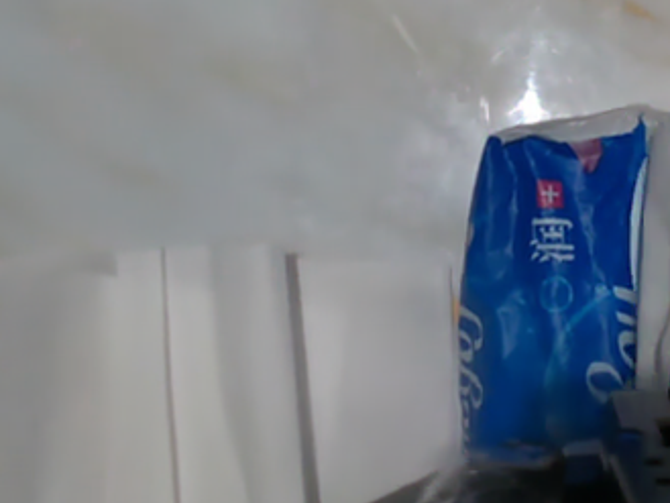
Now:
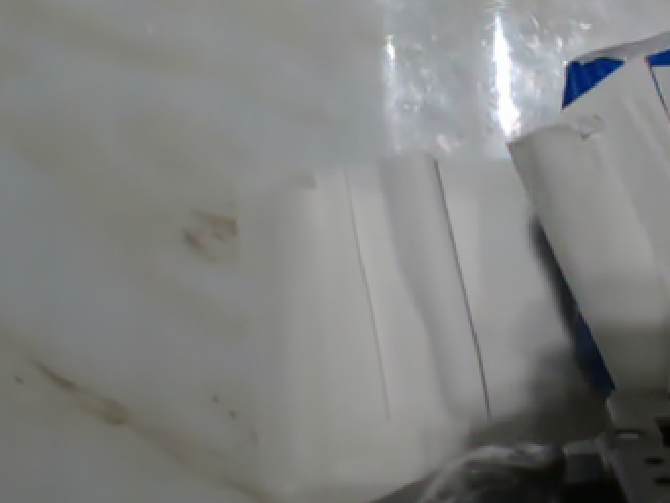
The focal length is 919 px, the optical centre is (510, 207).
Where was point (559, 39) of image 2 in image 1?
[484, 103]
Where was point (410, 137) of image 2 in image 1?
[269, 217]
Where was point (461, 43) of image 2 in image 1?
[350, 95]
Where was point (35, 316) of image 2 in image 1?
out of view
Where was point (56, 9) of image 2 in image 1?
out of view
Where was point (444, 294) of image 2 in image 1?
[282, 446]
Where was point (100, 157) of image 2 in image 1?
out of view
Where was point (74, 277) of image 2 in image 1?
out of view
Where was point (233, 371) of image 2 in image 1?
out of view
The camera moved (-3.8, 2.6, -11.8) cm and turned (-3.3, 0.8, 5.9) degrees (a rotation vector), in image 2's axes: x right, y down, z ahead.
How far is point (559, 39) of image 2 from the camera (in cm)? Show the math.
Match in image 1: (484, 103)
Lens distortion: small
Without the rotation = (484, 103) rotated by (3.3, -0.8, -5.9) degrees = (458, 53)
Shift in x = 458 - 559 = -101 px
Pixels from centre = 458 - 510 = -52 px
Depth = (focal length * move right - pixels from centre * move ahead) / shift = (919 * (-3.8) - (-52) * (-11.8)) / (-101) = (-3492.2 - 613.6) / (-101) = -4105.8 / (-101) = 40.7 cm
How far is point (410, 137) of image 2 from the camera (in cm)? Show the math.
Match in image 1: (269, 217)
Lens distortion: small
Without the rotation = (269, 217) rotated by (3.3, -0.8, -5.9) degrees = (255, 190)
Shift in x = 255 - 410 = -155 px
Pixels from centre = 255 - 510 = -255 px
Depth = (focal length * move right - pixels from centre * move ahead) / shift = (919 * (-3.8) - (-255) * (-11.8)) / (-155) = (-3492.2 - 3009) / (-155) = -6501.2 / (-155) = 41.9 cm
